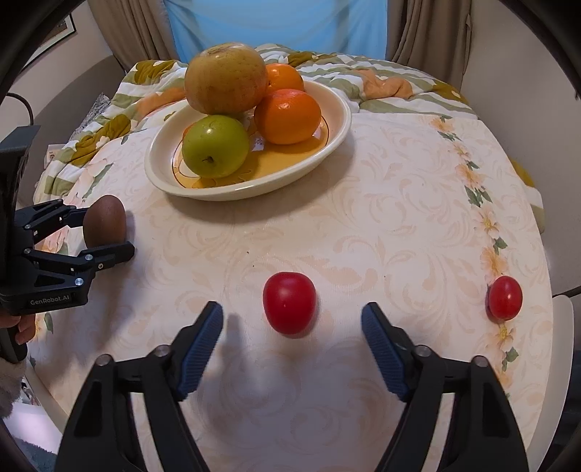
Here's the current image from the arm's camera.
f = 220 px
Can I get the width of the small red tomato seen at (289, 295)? 3 centimetres.
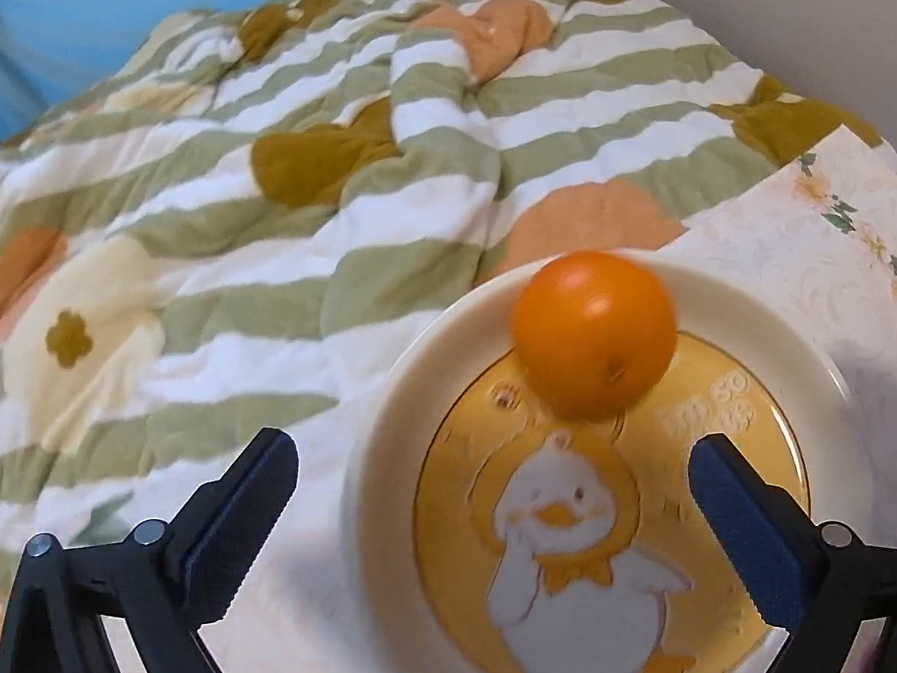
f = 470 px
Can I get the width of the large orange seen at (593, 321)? 6 centimetres.
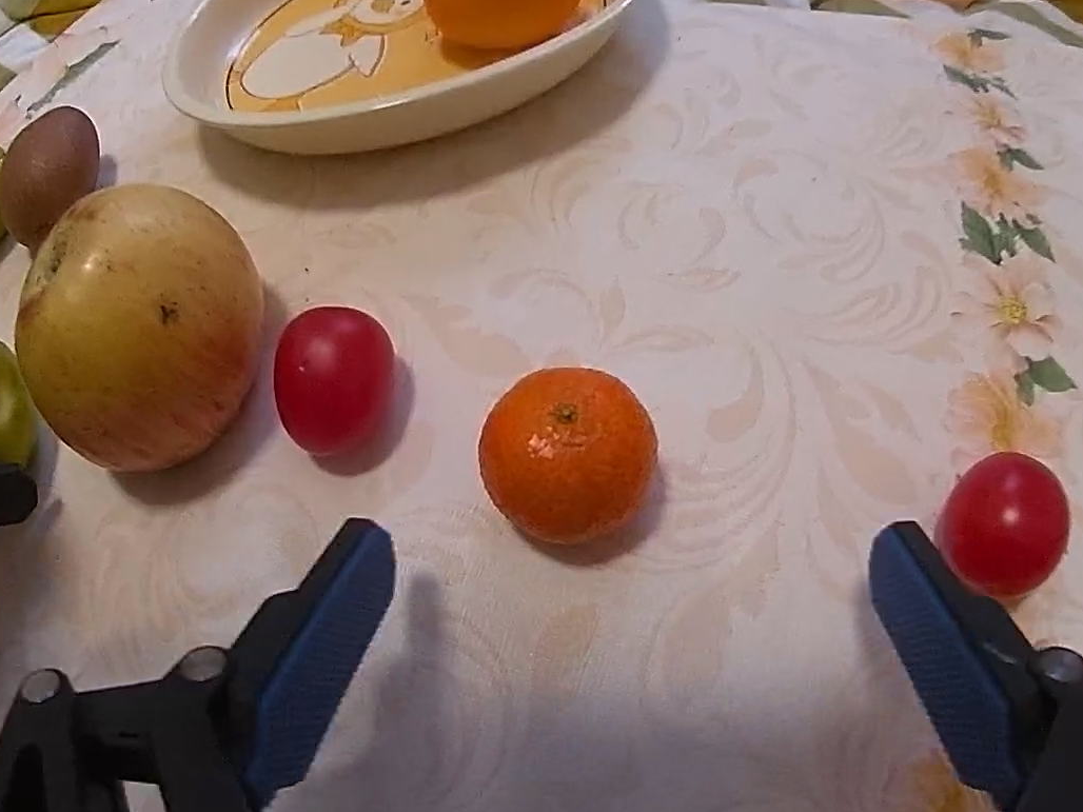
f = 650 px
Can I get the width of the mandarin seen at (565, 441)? 4 centimetres.
